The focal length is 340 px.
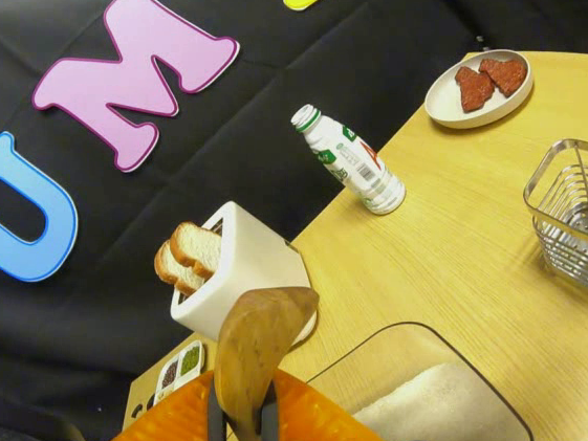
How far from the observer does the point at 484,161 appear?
0.392m

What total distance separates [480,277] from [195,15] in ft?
2.311

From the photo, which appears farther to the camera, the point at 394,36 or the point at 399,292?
the point at 394,36

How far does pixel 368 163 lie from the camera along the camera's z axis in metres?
0.444

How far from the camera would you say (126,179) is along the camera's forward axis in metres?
0.614

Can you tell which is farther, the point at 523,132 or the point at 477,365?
the point at 523,132

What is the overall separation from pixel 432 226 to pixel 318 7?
58.0cm

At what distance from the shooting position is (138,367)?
0.706 metres

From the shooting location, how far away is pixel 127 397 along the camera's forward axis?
2.317 feet

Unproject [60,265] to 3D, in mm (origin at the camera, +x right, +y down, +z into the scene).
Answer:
(-517, 118, 617)

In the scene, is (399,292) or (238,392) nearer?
(238,392)

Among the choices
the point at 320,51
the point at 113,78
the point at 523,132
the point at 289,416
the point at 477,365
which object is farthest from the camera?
the point at 320,51

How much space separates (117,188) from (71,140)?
0.154 metres

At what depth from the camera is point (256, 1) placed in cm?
57.1

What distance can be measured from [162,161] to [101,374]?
63.0cm

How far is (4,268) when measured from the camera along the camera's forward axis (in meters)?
0.574

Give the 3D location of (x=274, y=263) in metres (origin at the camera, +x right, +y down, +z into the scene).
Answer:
(-0.025, 0.064, 0.441)

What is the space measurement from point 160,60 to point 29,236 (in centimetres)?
52.3

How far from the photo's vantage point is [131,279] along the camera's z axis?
2.200 feet

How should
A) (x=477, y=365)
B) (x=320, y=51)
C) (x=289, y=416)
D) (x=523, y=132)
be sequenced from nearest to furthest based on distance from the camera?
(x=289, y=416) < (x=477, y=365) < (x=523, y=132) < (x=320, y=51)

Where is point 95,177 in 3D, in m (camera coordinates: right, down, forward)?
(-0.398, -0.101, 0.595)

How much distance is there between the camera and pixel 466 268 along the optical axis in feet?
1.051

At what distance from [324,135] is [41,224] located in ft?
2.038
